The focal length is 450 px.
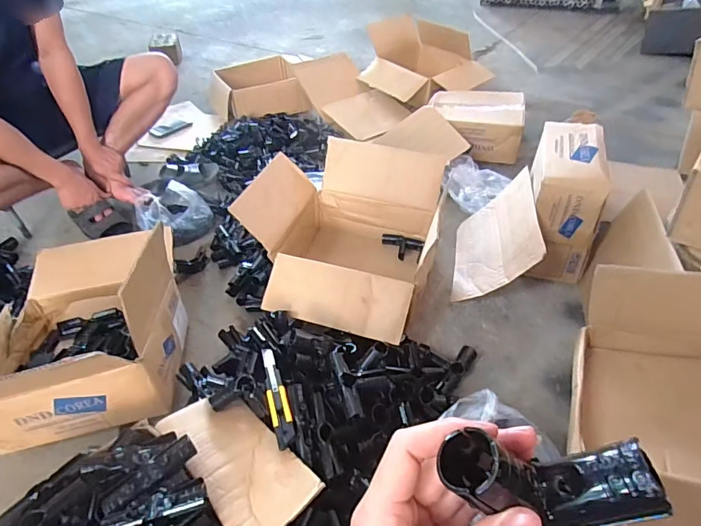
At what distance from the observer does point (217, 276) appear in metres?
1.186

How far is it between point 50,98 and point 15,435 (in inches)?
38.21

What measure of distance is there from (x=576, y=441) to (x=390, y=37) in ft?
6.390

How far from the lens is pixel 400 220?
1204mm

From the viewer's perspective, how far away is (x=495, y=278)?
3.414ft

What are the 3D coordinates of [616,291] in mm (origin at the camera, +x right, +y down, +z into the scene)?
(482, 51, 814)

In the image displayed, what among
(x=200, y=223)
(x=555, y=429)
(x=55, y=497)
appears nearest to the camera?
(x=55, y=497)

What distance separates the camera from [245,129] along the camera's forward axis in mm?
1663

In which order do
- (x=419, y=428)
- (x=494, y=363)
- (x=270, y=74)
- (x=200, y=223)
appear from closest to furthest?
1. (x=419, y=428)
2. (x=494, y=363)
3. (x=200, y=223)
4. (x=270, y=74)

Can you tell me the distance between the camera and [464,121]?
4.973 feet

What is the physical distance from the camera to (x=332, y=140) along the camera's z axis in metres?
1.197

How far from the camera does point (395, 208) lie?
1200mm

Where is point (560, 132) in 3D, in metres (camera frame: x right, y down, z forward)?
(0.536, -0.332, 1.143)

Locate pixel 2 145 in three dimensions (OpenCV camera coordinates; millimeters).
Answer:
(-865, -291, 1114)

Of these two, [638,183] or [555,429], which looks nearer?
[555,429]

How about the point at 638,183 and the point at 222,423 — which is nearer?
the point at 222,423

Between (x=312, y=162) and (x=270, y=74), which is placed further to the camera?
(x=270, y=74)

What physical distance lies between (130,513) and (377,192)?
2.907 ft

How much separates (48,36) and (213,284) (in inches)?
31.80

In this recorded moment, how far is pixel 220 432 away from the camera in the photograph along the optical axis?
2.357 feet

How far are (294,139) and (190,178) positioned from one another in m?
0.421

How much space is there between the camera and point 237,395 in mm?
754

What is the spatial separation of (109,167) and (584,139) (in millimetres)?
1355
